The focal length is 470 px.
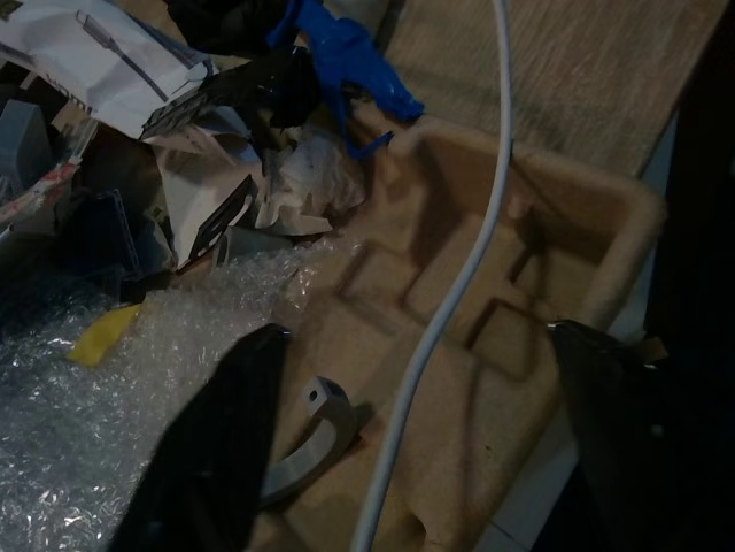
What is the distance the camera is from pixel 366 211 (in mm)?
220

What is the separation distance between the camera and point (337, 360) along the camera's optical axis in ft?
0.627

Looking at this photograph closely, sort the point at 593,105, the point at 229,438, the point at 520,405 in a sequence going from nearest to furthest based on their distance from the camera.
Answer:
the point at 229,438 < the point at 520,405 < the point at 593,105

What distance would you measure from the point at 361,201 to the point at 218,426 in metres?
0.161

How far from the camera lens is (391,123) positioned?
20.1cm

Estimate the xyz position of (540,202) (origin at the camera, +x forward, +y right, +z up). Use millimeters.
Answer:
(171, 63, 26)

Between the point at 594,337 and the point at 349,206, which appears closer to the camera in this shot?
the point at 594,337

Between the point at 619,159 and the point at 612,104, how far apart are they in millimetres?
31

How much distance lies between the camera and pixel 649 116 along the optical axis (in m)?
0.196

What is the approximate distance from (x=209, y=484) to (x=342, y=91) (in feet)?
0.608

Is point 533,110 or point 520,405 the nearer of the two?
point 520,405

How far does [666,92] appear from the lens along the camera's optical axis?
198 millimetres

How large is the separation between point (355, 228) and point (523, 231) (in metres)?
0.076

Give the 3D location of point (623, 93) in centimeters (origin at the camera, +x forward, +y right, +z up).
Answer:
(20.5, 11.3, 8.1)

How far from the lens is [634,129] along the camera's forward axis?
0.197 metres

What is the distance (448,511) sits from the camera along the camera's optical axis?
5.51 inches

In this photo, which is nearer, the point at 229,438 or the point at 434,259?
the point at 229,438

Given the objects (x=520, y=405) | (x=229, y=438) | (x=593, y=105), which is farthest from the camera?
(x=593, y=105)

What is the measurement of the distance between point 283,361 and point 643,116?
188 mm

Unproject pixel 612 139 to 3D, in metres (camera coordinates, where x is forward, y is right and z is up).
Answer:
(0.199, 0.105, 0.058)

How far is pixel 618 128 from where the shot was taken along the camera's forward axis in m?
0.200

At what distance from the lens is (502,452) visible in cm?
14.3

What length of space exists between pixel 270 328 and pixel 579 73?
200 mm
